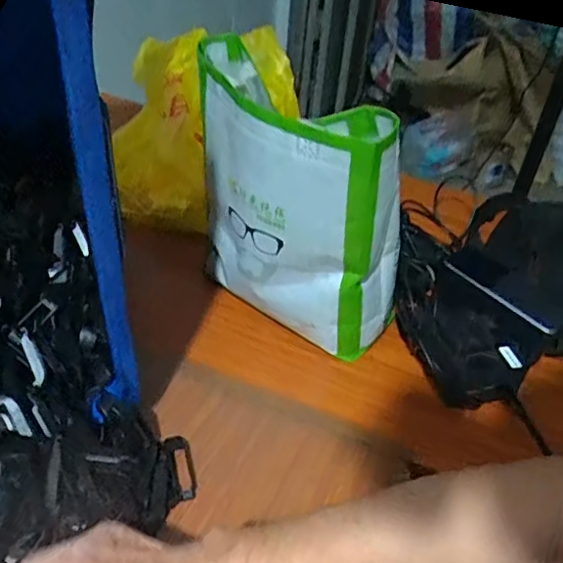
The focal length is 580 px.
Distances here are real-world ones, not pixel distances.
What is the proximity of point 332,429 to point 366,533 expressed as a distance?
194 millimetres

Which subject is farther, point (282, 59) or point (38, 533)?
point (282, 59)

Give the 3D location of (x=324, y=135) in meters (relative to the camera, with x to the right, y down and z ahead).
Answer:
(0.030, -0.104, 0.410)

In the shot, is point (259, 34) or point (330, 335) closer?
point (330, 335)

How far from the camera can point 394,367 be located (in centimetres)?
57.2

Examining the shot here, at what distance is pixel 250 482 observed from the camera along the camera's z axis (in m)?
0.475

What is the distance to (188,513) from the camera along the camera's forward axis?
0.475m

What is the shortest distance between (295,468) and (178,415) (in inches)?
4.54

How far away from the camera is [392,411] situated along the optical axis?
1.715 feet

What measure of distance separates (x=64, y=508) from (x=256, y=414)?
6.89 inches

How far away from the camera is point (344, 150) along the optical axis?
402 millimetres

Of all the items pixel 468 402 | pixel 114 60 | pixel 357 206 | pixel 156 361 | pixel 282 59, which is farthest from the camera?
pixel 114 60

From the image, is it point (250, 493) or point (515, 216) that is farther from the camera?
point (515, 216)

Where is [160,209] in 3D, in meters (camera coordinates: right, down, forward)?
(-0.149, -0.088, 0.710)

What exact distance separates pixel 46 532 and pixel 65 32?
0.992ft

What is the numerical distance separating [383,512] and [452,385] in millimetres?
230

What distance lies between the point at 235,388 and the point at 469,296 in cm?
25.6

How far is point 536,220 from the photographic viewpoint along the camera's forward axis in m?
0.875

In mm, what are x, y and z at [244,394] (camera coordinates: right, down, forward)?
(-33, 102, 521)

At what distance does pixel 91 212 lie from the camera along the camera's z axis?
0.348 metres

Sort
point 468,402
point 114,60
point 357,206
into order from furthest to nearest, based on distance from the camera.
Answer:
point 114,60
point 468,402
point 357,206

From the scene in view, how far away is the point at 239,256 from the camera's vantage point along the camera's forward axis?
54.4cm

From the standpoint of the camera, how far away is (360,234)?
1.532 ft
